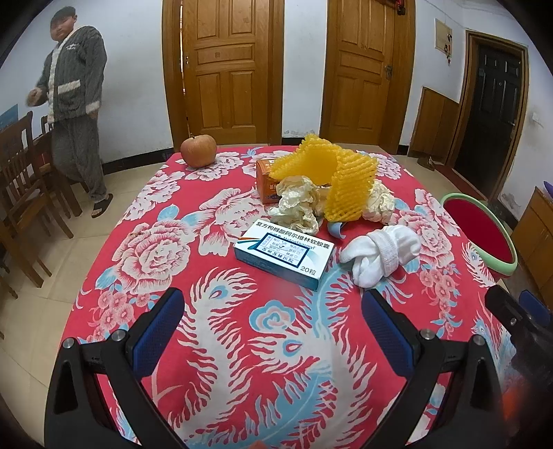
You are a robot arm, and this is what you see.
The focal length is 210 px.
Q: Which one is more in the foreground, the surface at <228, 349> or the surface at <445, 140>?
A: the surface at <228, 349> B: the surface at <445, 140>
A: A
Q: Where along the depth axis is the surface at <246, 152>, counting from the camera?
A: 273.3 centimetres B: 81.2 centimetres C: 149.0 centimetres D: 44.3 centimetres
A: D
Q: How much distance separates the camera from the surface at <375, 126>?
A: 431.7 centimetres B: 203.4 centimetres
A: B
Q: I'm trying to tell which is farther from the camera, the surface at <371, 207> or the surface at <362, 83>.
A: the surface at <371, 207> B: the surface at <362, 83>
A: B
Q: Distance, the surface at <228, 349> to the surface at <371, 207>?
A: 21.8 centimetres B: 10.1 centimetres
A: A
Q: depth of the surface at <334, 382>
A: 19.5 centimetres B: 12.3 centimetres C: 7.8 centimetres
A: B
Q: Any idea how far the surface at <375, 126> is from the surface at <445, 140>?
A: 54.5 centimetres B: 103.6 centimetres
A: B
